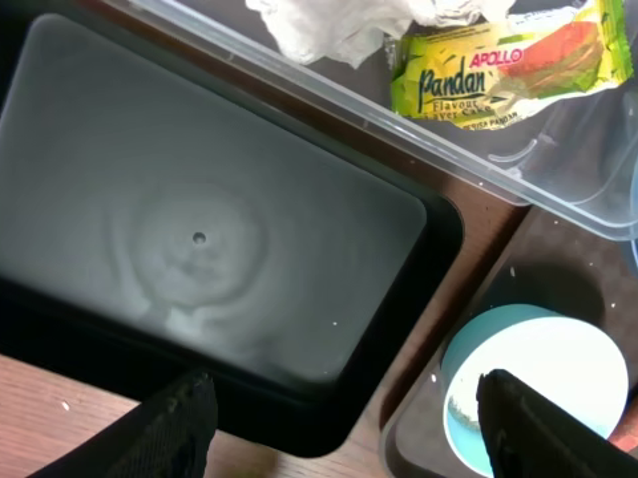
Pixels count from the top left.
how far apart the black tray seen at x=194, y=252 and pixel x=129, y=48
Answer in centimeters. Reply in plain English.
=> The vector from the black tray seen at x=194, y=252 to pixel x=129, y=48 has a length of 12.2 cm.
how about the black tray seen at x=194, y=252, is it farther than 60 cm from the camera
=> No
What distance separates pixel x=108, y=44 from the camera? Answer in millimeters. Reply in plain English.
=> Pixel x=108, y=44 sits 243 mm from the camera.
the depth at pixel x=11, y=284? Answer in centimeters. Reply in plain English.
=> Pixel x=11, y=284 lies at roughly 27.9 cm from the camera.
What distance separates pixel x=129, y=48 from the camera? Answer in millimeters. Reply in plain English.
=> In this image, the depth of pixel x=129, y=48 is roughly 244 mm.
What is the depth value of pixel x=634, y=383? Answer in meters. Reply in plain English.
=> The distance between the lens and pixel x=634, y=383 is 0.315 m.
